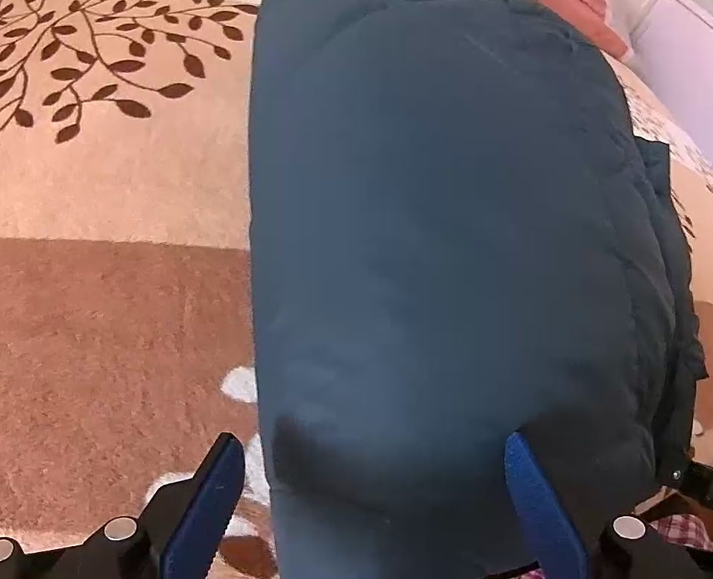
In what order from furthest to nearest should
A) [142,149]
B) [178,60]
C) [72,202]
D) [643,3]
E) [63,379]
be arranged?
[643,3] → [178,60] → [142,149] → [72,202] → [63,379]

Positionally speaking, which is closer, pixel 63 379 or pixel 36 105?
pixel 63 379

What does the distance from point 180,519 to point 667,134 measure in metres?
1.083

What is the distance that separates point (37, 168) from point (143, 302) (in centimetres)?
11.3

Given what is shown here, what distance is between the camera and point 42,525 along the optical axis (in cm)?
13.2

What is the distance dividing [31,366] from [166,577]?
0.148 m

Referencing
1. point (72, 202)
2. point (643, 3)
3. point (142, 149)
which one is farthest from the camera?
point (643, 3)

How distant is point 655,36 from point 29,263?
239.3 cm

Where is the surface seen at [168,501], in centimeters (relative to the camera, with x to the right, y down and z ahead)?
(-3.8, 4.1, 7.8)

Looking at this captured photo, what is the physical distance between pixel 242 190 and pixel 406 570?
21.0cm

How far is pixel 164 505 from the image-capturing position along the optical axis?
0.254ft

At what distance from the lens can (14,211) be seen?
188mm

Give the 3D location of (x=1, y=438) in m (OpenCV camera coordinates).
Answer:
(-0.150, 0.058, 0.140)

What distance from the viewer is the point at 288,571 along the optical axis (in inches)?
4.92

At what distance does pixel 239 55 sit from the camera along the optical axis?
0.331m

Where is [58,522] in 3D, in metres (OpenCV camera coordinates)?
(-0.121, 0.090, 0.136)

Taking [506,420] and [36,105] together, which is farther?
[36,105]

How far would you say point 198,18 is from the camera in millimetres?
348

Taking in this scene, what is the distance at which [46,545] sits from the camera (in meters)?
0.129

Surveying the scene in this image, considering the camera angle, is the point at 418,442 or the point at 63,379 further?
the point at 63,379

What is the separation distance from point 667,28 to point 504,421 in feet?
7.628

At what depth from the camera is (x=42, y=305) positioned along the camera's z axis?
0.173 meters

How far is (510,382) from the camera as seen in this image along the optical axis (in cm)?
11.9
